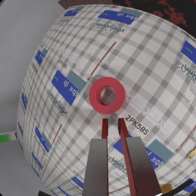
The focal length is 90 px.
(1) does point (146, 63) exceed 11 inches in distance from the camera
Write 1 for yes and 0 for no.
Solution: 0
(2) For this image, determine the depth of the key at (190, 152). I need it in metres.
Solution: The depth is 0.076 metres.
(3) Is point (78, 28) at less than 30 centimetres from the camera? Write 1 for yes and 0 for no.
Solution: 1
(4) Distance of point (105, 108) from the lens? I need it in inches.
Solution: I'd say 5.3 inches.
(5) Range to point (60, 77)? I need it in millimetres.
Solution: 207 millimetres or so.
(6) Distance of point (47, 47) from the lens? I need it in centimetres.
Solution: 25.9 centimetres from the camera.
